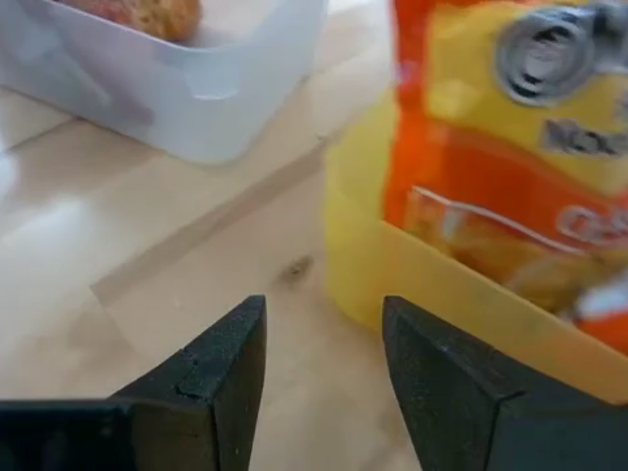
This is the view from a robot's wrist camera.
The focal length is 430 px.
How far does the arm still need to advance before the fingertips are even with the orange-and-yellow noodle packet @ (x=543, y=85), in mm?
15

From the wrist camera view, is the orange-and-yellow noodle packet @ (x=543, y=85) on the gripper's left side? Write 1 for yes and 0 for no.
0

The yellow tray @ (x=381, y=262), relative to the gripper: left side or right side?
right

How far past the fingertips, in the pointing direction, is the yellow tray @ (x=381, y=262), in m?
0.024

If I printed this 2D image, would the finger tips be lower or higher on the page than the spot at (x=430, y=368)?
higher

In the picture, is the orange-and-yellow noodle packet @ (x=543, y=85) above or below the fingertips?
above

